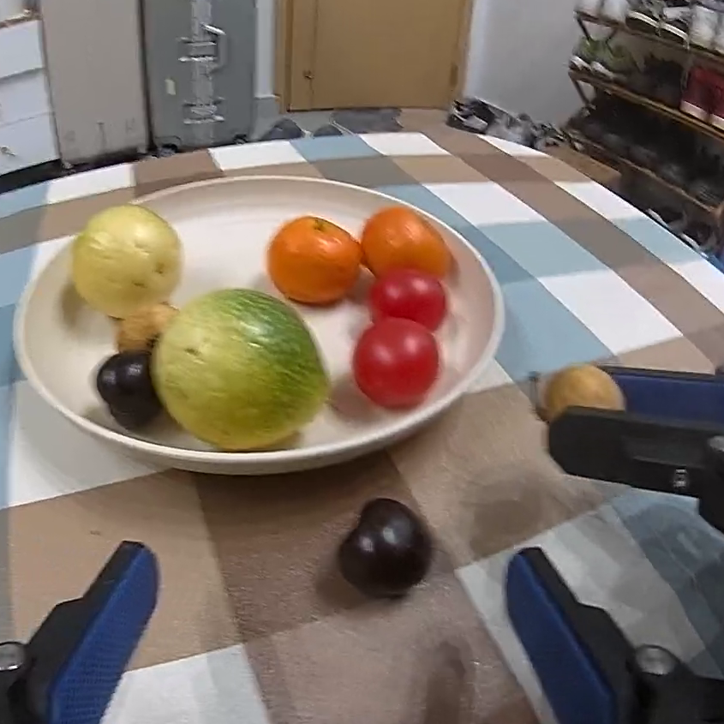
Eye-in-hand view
Would you mind estimating how wide the green fruit seen at [241, 375] is? Roughly is fine. Reply in plain English.
Somewhere near 50 mm.
quick check: the cream plate or the yellow-green fruit seen at [127, 255] closer to cam? Reply in plain English.
The yellow-green fruit.
